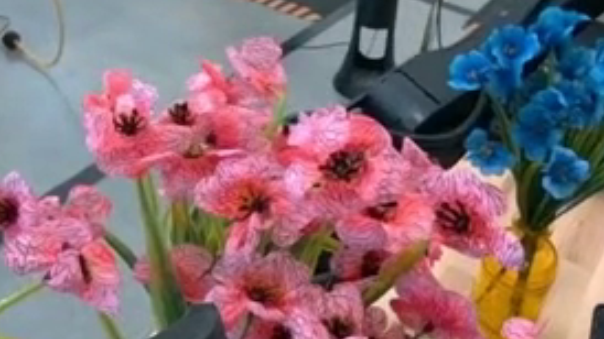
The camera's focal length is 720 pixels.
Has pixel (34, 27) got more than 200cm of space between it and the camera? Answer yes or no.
yes
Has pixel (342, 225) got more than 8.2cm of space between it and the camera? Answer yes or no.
yes
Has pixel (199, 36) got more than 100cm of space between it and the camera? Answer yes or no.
yes
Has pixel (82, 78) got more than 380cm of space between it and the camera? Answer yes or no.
no
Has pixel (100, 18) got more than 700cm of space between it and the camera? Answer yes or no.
no
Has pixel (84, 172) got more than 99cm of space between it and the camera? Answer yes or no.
yes
